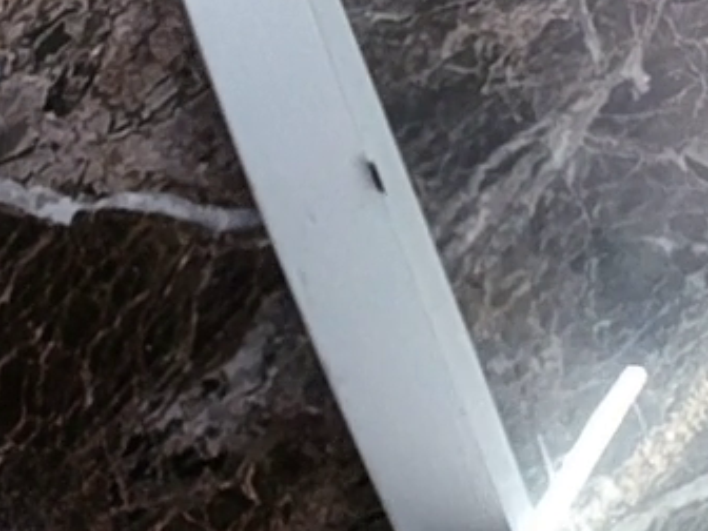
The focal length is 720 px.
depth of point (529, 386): 113 mm.
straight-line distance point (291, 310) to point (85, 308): 31 mm.
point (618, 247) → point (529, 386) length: 27 mm.
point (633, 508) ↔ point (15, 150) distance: 118 mm.
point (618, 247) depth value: 115 mm.
